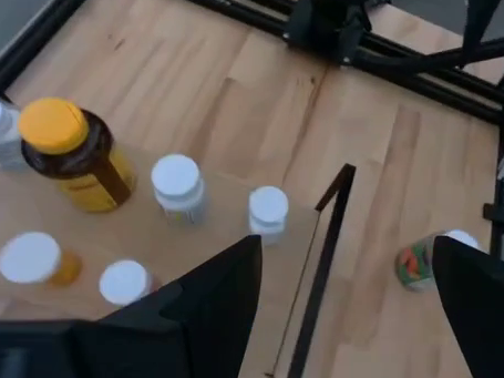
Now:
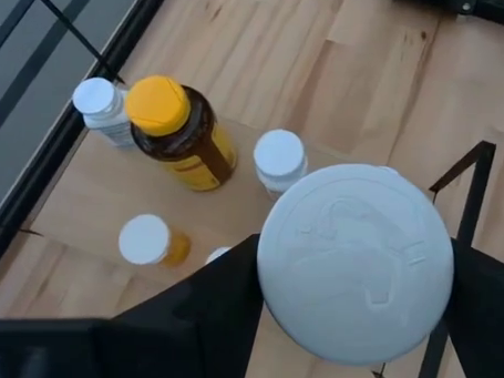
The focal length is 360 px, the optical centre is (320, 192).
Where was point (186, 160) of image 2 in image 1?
[82, 178]
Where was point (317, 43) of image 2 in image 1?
[218, 80]
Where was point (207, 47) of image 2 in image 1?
[108, 75]
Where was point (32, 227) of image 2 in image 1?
out of view
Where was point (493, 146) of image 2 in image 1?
[353, 168]
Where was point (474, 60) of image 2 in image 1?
[354, 103]
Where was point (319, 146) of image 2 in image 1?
[218, 172]
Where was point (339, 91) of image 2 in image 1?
[237, 123]
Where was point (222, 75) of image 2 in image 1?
[122, 103]
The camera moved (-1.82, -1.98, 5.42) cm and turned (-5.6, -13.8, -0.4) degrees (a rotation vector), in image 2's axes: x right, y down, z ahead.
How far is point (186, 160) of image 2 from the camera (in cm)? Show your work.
Same point in image 1: (82, 178)
Lens distortion: small
With the camera's turn undone = (82, 178) rotated by (5.6, 13.8, 0.4) degrees = (190, 145)
Shift in y = 145 - 160 = -15 px
Pixels from centre = 145 - 192 = -47 px
Depth = (focal length · move down - pixels from centre · move ahead) / shift = (360 · (-1.98) - (-47) · 5.42) / (-15) = (-712.8 - (-254.74)) / (-15) = -458.06 / (-15) = 30.5 cm
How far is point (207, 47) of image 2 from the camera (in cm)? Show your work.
Same point in image 1: (108, 75)
Lens distortion: small
With the camera's turn undone = (108, 75) rotated by (5.6, 13.8, 0.4) degrees = (208, 48)
Shift in x = 208 - 207 = 1 px, too small to triangulate
Depth ≈ 50.1 cm
